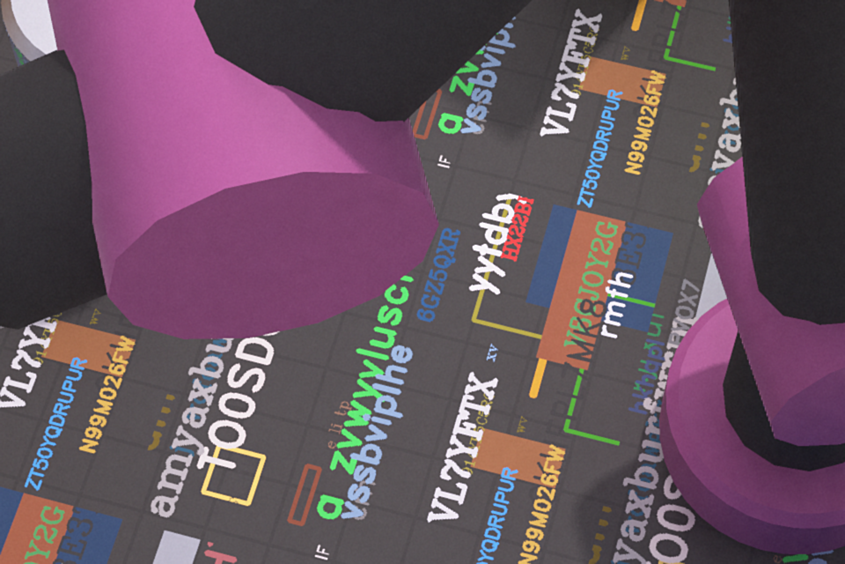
The spot at (508, 358) lies at roughly 83 cm from the camera.
The camera is separated from the spot at (215, 55) by 46 cm.
The camera sees the spot at (826, 426) at a depth of 70 cm.
The straight-line distance between the spot at (791, 293) and the spot at (215, 55) is 26 cm.
A string stretched from the spot at (823, 407) to the spot at (508, 358) would measure 17 cm.
The distance from the camera to the spot at (791, 293) is 66 cm.
The range from the camera to the spot at (757, 189) is 62 cm.
The distance between the lens and the spot at (823, 407) is 69 cm.
